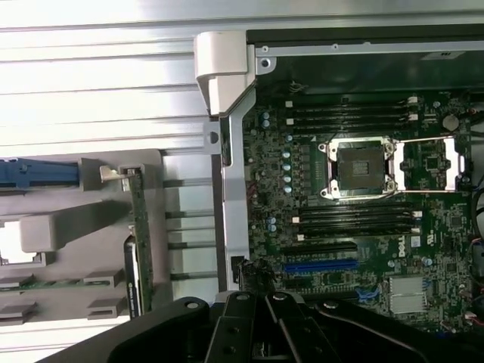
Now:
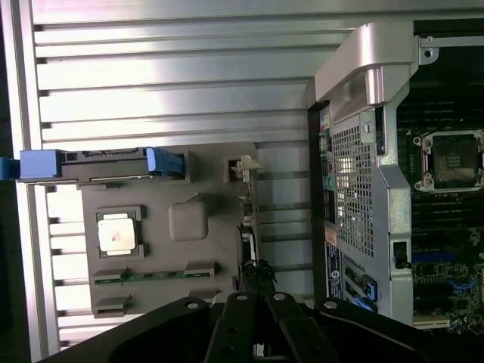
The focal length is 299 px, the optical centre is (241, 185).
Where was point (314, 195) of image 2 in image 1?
[216, 203]
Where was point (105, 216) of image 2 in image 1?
[6, 224]
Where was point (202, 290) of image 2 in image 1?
[107, 297]
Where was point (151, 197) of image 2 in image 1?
[55, 205]
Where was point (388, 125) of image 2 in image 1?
[234, 135]
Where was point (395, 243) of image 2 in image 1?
[232, 257]
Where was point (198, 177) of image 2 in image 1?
[101, 184]
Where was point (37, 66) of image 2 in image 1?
out of view
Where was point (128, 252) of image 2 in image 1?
[30, 259]
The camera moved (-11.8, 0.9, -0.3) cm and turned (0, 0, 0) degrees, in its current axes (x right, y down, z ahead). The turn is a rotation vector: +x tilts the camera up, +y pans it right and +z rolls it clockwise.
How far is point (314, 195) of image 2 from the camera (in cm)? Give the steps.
Match in image 1: (216, 203)
Lens distortion: small
Corrected for the turn = (216, 203) rotated by (0, 0, 0) degrees = (216, 203)
Parallax in x = 216 − 314 = -98 px
Pixels from centre = 216 − 241 = -25 px
Depth = (focal length × move right − pixels from centre × move ahead) / parallax = (299 × (-11.8) − (-25) × (-0.3)) / (-98) = (-3528.2 − 7.5) / (-98) = -3535.7 / (-98) = 36.1 cm
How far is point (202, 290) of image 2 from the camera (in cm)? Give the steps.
Match in image 1: (107, 297)
Lens distortion: small
Corrected for the turn = (107, 297) rotated by (0, 0, 0) degrees = (107, 297)
Parallax in x = 107 − 202 = -95 px
Pixels from centre = 107 − 241 = -134 px
Depth = (focal length × move right − pixels from centre × move ahead) / parallax = (299 × (-11.8) − (-134) × (-0.3)) / (-95) = (-3528.2 − 40.2) / (-95) = -3568.4 / (-95) = 37.6 cm
